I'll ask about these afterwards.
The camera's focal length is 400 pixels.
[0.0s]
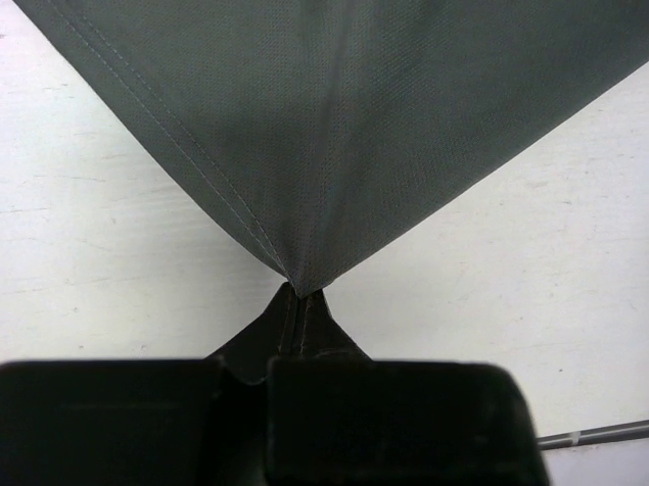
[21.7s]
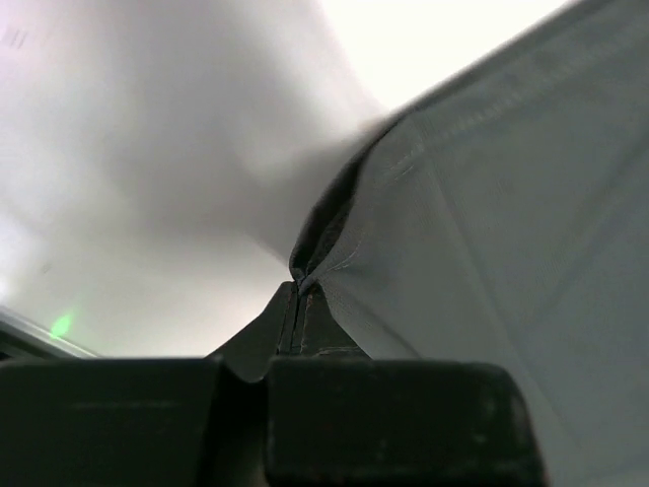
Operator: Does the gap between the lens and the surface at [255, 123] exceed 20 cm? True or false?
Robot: false
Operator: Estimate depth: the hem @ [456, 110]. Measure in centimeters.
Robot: 14.2 cm
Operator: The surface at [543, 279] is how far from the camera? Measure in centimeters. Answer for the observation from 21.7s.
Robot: 18.3 cm
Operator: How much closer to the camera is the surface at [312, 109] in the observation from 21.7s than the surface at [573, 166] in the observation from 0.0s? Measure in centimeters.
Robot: 8.1 cm
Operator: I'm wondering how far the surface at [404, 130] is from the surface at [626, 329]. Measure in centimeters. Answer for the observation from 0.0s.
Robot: 22.9 cm
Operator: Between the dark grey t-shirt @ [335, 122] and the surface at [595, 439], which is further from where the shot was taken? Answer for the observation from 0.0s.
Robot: the surface at [595, 439]
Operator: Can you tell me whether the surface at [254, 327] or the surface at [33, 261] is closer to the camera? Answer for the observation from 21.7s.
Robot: the surface at [254, 327]
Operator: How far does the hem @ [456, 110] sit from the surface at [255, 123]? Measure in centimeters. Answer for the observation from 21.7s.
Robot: 7.3 cm
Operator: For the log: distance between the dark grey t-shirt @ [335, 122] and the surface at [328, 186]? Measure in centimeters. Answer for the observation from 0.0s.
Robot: 2.9 cm
